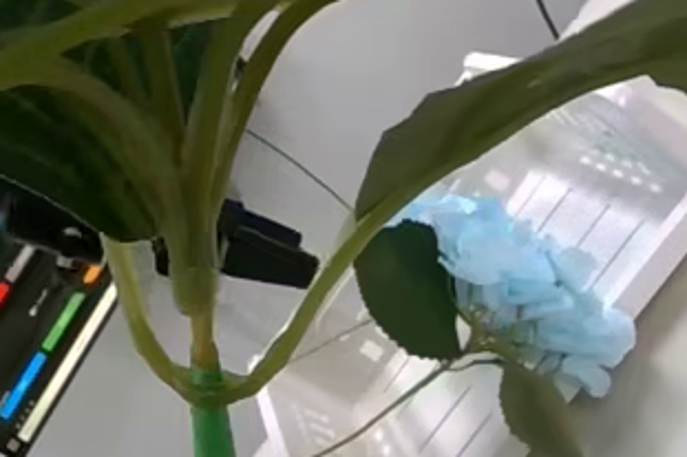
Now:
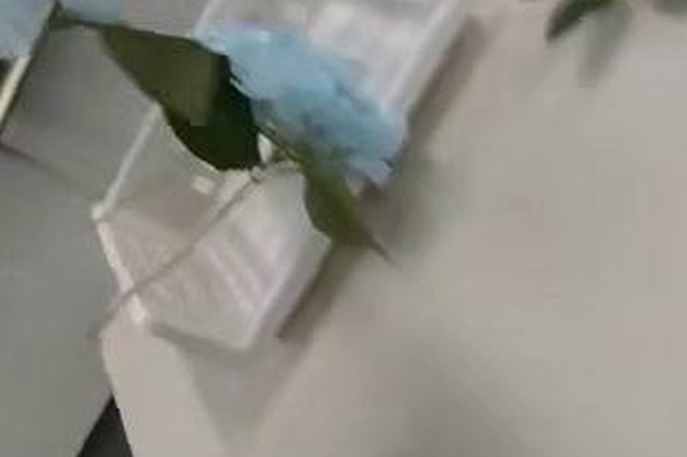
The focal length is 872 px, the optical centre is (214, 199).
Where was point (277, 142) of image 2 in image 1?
[477, 328]
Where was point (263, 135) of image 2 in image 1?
[463, 319]
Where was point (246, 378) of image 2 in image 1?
out of view
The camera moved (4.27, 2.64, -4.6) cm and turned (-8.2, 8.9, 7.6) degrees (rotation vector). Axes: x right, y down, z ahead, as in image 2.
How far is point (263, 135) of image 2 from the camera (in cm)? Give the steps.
Same point in image 1: (463, 319)
Lens distortion: small
Corrected for the turn = (463, 319) rotated by (8.2, -8.9, -7.6) degrees = (326, 168)
Disparity in x = 326 − 263 = 63 px
Pixels from centre = 326 − 214 = 112 px
Depth = (focal length × move right − pixels from centre × move ahead) ÷ disparity = (872 × 4.27 − 112 × (-4.6)) ÷ 63 = (3723.44 − (-515.2)) ÷ 63 = 4238.64 ÷ 63 = 67.3 cm
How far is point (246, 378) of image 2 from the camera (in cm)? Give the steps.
Same point in image 1: out of view, so can't triangulate
Estimated depth ≈ 75.1 cm
